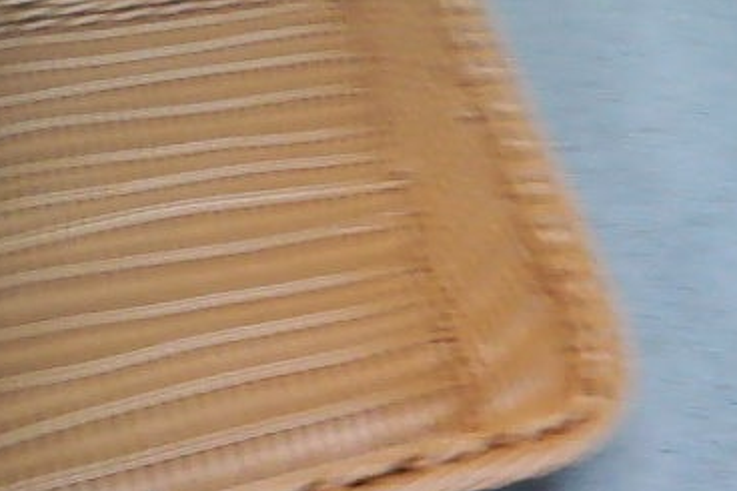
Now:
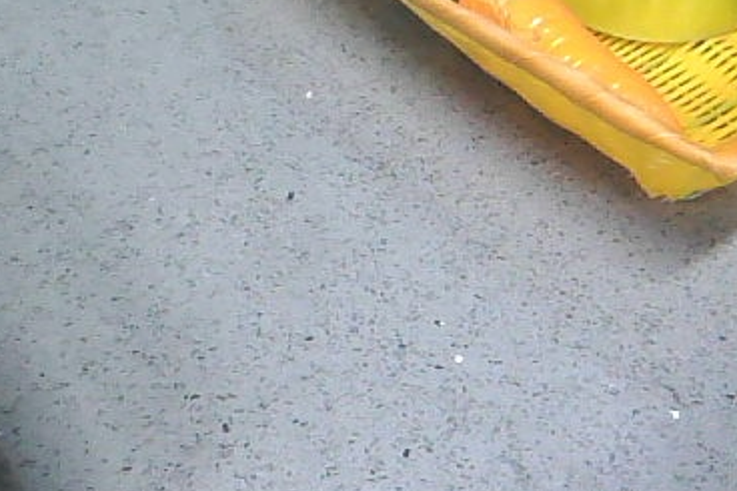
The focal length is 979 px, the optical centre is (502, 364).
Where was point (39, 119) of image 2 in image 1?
[638, 97]
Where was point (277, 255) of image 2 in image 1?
out of view
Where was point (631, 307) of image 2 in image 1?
out of view
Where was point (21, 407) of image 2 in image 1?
hidden
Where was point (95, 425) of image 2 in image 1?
[651, 399]
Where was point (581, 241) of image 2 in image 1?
out of view
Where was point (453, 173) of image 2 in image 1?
out of view
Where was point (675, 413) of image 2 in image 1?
out of view
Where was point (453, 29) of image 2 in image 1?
out of view
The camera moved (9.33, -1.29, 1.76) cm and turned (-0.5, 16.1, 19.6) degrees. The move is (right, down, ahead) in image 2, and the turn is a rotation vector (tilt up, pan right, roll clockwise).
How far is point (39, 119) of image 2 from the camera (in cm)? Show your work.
Same point in image 1: (638, 97)
Lens distortion: small
With the camera's turn undone = (638, 97) rotated by (0.5, -16.1, -19.6) degrees = (265, 101)
Disparity in x = 265 - 39 = 226 px
Pixels from centre = 265 - 502 = -237 px
Depth = (focal length * move right - pixels from centre * move ahead) / disparity = (979 * 9.33 - (-237) * 1.76) / 226 = (9134.07 - (-417.12)) / 226 = 9551.19 / 226 = 42.3 cm
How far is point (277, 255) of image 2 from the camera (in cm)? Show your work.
Same point in image 1: out of view, so can't triangulate
Depth by eye ≈ 38.6 cm
